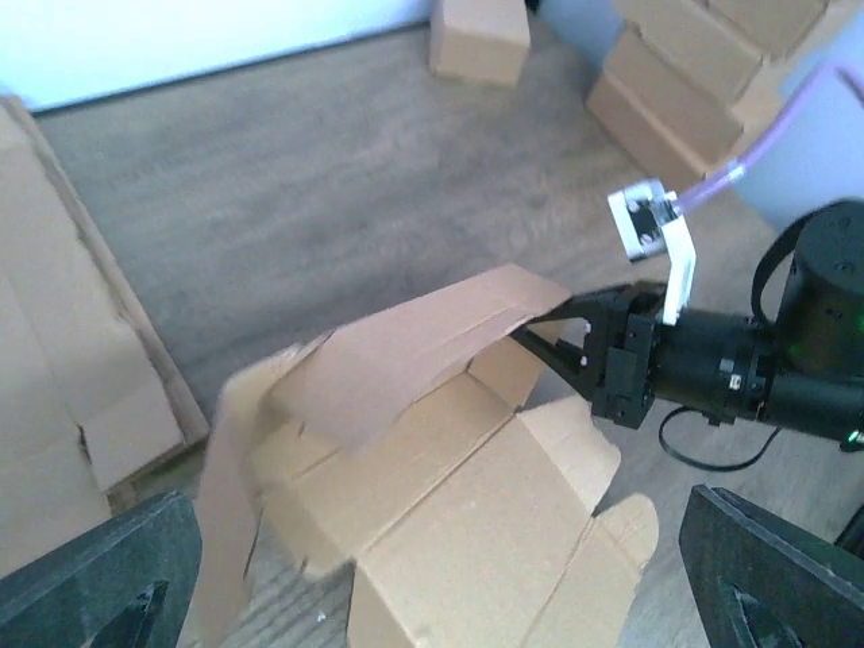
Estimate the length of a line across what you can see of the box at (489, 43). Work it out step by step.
Physical span ~ 11.7 cm
Edge pixels: (429, 43), (529, 43)
Span in pixels = 529 - 429 = 100 px
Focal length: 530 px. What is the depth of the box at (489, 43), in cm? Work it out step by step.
Depth = focal length * physical span / span in pixels = 530 * 11.7 / 100 = 62.0 cm
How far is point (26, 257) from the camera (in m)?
0.393
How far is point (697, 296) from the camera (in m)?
0.541
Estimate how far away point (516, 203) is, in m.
0.554
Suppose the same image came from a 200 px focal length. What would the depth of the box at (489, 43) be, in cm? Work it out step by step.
Depth = focal length * physical span / span in pixels = 200 * 11.7 / 100 = 23.4 cm
